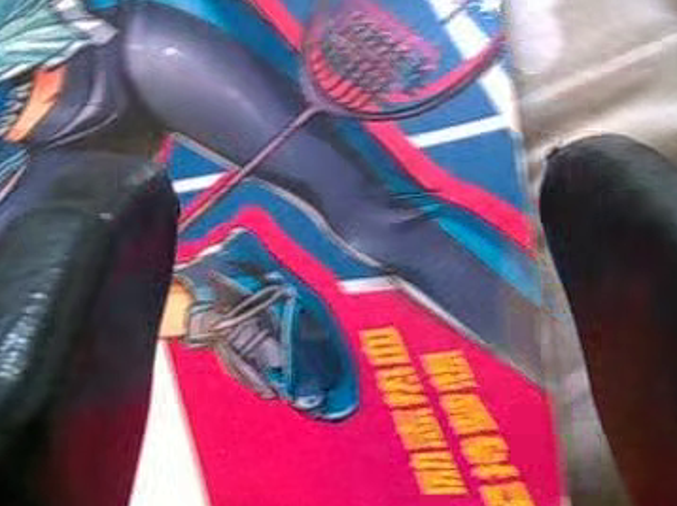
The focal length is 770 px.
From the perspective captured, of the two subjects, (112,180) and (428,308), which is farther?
(428,308)

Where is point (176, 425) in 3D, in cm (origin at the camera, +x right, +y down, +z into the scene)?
(-2.7, 2.9, 12.4)

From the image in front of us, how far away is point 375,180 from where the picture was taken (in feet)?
0.43

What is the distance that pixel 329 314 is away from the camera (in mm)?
125

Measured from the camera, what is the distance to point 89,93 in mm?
160

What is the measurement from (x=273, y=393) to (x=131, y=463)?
1.73 inches

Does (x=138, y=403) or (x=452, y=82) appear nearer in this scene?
(x=138, y=403)

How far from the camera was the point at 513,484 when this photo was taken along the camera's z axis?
10.8 cm

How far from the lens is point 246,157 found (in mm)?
141

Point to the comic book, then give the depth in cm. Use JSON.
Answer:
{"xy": [324, 210], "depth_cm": 13.2}

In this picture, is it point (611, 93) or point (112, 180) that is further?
point (611, 93)

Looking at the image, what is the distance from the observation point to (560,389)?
4.62 inches

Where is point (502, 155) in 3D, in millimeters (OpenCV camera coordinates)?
(28, -17, 129)

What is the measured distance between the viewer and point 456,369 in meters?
0.12

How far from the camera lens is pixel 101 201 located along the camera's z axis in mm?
74

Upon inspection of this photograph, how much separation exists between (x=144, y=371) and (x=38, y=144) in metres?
0.09

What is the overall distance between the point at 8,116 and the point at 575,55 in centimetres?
11.8

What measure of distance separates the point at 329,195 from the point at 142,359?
5.7 cm
